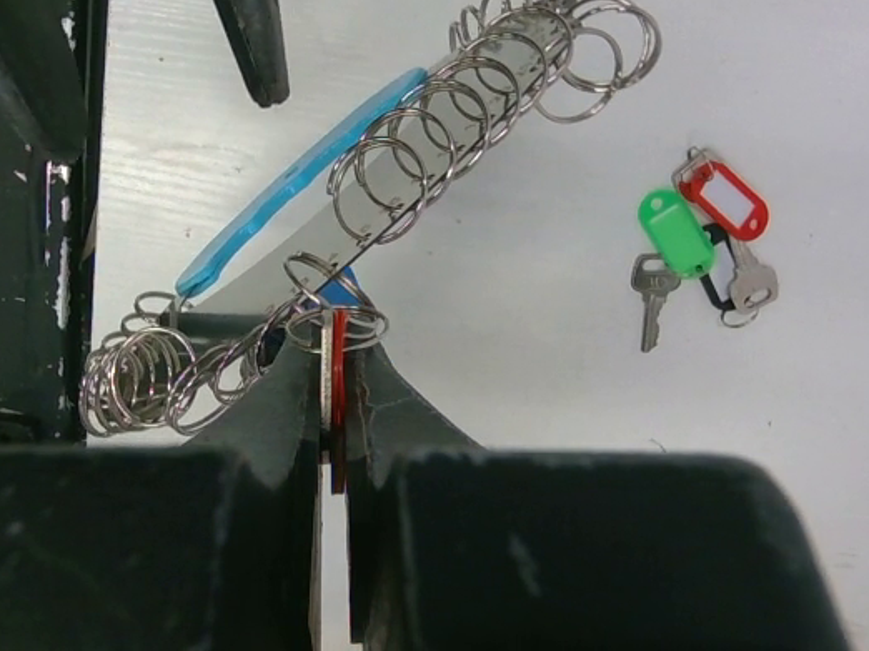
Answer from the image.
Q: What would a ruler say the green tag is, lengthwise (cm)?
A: 4.8 centimeters.
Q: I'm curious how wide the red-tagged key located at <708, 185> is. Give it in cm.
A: 2.3 centimeters.
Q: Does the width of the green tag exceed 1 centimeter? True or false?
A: True.
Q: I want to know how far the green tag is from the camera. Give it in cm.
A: 31.0 centimeters.
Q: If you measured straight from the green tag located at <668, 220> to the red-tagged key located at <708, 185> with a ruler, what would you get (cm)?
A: 2.4 centimeters.
